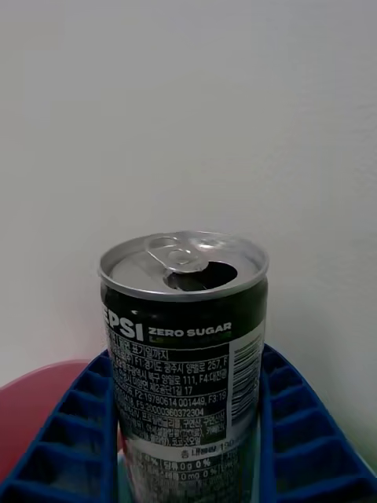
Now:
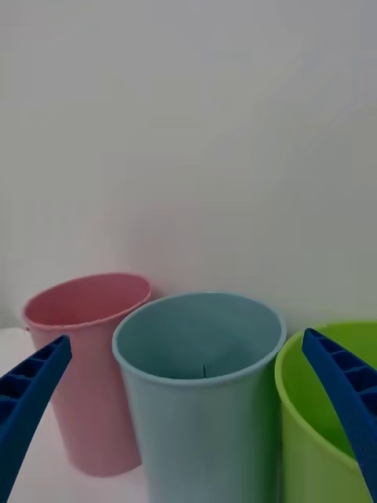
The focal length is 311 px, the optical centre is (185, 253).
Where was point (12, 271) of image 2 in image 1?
out of view
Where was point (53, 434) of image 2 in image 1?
out of view
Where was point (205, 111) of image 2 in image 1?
[167, 97]
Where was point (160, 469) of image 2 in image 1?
out of view
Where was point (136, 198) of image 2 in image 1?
[79, 252]
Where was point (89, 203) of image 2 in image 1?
[16, 262]
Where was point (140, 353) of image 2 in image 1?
out of view
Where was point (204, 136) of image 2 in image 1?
[173, 144]
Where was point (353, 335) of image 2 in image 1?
out of view
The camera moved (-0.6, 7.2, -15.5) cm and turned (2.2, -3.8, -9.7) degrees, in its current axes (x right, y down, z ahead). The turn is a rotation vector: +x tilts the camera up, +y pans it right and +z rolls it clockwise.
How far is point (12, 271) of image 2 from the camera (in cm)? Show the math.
In image 1: out of view, so can't triangulate
Estimated depth ≈ 73.1 cm
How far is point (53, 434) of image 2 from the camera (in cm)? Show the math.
In image 1: out of view, so can't triangulate
Estimated depth ≈ 46.9 cm
